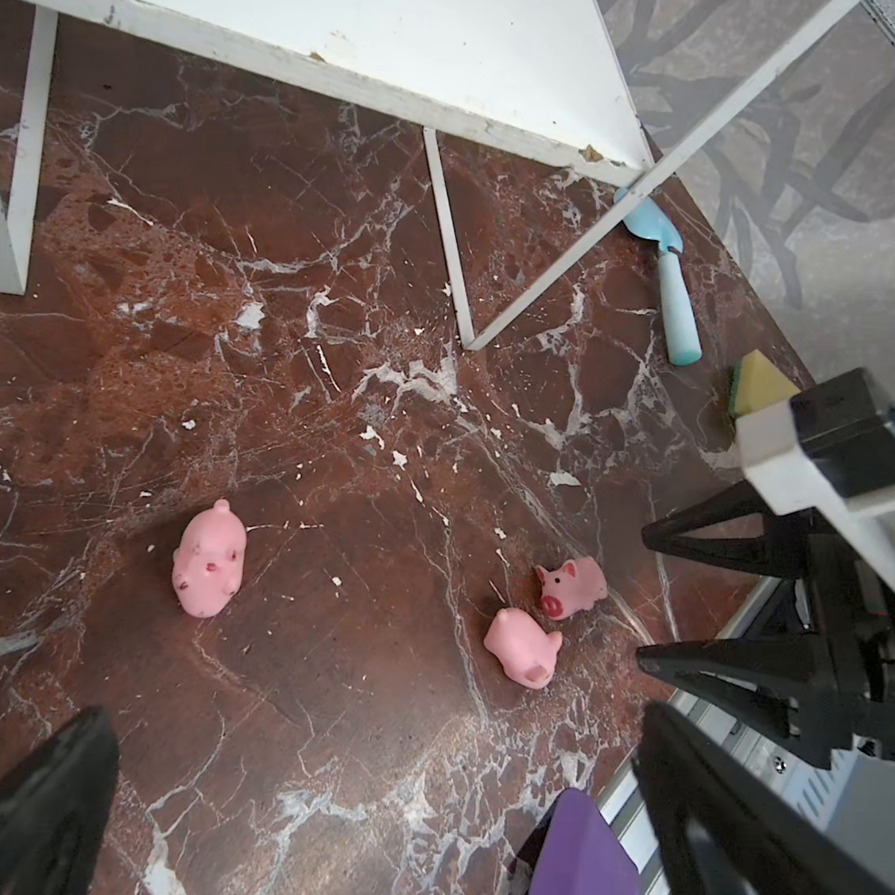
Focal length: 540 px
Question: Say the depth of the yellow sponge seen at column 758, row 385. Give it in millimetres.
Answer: 499 millimetres

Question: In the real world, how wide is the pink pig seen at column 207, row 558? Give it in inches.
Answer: 1.2 inches

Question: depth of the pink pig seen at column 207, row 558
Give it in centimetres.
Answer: 24.2 centimetres

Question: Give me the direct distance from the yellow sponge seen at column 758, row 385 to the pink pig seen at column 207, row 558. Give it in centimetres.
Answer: 51.2 centimetres

